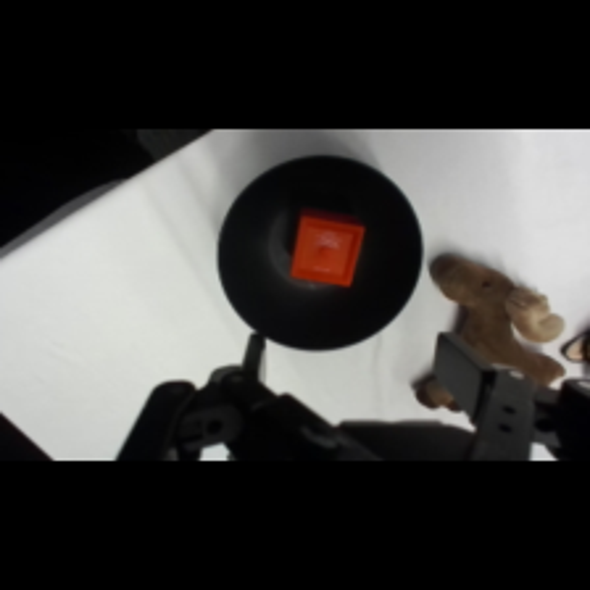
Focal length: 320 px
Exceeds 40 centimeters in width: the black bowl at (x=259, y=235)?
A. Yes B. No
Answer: B. No
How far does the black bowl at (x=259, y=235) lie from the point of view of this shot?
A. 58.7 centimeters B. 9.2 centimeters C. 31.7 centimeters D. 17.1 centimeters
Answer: C. 31.7 centimeters
